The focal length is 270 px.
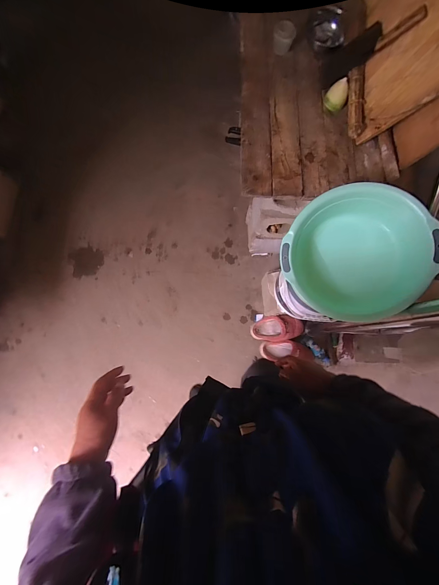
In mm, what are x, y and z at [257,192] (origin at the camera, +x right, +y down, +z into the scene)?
(121, -316, 848)

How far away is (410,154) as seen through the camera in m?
0.84

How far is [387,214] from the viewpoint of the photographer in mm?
724

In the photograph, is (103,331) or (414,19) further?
(103,331)

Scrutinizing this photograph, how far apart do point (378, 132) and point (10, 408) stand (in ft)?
6.13

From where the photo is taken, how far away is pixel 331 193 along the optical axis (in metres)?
0.75

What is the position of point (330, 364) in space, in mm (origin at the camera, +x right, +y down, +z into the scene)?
(552, 360, 1340)

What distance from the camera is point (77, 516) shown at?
1.063 ft

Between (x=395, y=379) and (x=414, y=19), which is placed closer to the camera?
(x=414, y=19)

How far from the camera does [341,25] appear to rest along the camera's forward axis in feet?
2.98

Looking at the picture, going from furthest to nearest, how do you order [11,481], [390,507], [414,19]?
[11,481]
[414,19]
[390,507]

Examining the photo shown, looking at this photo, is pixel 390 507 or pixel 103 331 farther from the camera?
pixel 103 331

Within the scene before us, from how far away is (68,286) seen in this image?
138.8 cm

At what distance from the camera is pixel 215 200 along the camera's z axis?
153.9 centimetres

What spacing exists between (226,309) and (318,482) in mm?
1191

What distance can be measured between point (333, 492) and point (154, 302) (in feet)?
4.15

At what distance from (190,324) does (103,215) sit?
30.28 inches

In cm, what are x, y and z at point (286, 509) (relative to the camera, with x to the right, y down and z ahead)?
(4.9, 16.0, 19.9)

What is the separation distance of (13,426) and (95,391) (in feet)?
3.98

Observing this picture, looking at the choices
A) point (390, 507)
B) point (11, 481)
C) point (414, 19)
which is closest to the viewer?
point (390, 507)

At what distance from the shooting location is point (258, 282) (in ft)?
4.66

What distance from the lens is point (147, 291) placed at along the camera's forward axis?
1404mm

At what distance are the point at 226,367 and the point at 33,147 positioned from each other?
1.66 m
